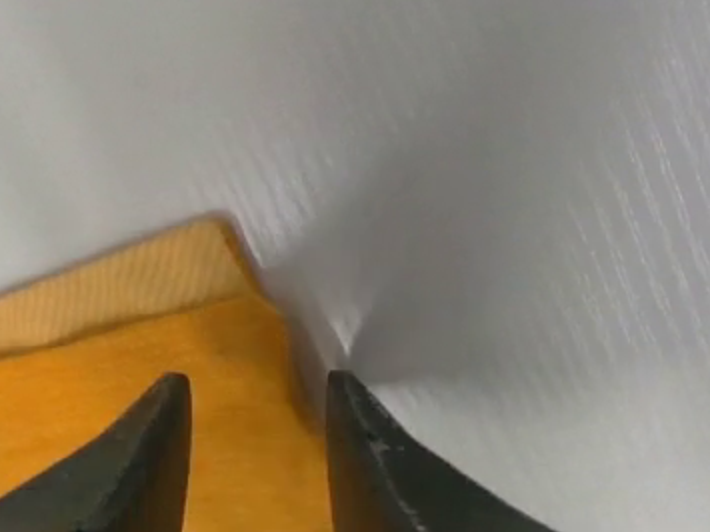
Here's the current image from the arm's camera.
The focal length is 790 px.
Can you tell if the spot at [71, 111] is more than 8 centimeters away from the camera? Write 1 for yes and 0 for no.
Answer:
1
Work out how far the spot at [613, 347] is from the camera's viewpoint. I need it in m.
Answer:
0.132 meters
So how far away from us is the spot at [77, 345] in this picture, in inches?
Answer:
6.7 inches
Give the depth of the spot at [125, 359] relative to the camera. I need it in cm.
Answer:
16.6 centimeters
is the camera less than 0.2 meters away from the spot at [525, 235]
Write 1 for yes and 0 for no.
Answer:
1
